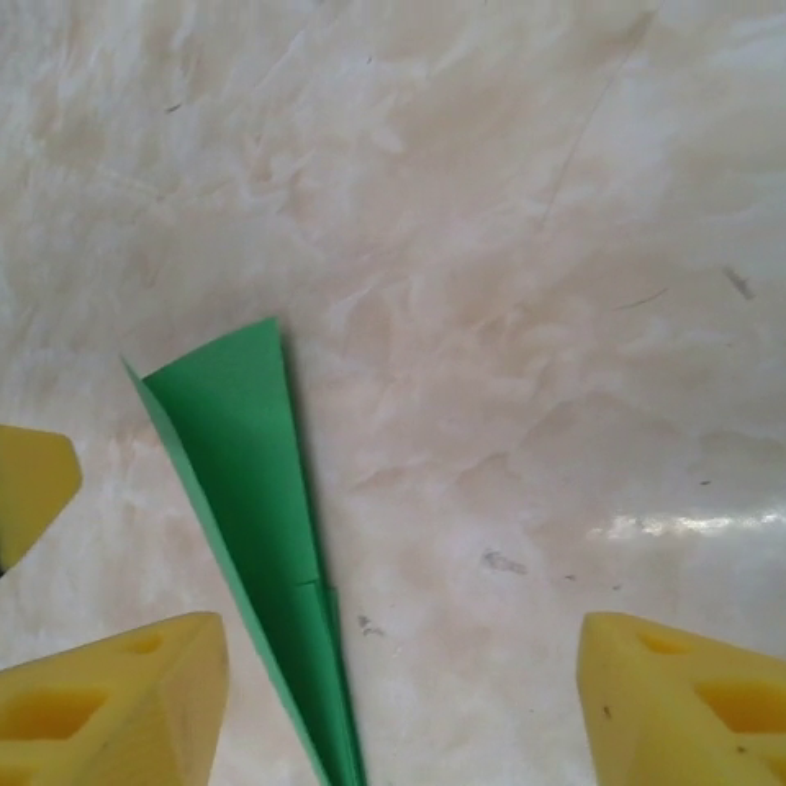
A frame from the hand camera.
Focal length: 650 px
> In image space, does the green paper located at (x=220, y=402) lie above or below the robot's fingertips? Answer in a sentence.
The green paper located at (x=220, y=402) appears above the robot's fingertips in the image.
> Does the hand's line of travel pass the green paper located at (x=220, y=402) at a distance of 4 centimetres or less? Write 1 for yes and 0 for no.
0
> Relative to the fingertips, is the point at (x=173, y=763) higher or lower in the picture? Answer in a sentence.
The point at (x=173, y=763) is lower in the picture.
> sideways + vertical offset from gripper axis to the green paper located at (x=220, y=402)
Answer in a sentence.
The alignment correction needed for the green paper located at (x=220, y=402) in the end effector's frame is 2.7 inches to the left and 1.4 inches down.
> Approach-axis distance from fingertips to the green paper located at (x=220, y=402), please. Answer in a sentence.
Projected onto the approach axis, the distance from the fingertips to the green paper located at (x=220, y=402) comes to 6.0 inches.
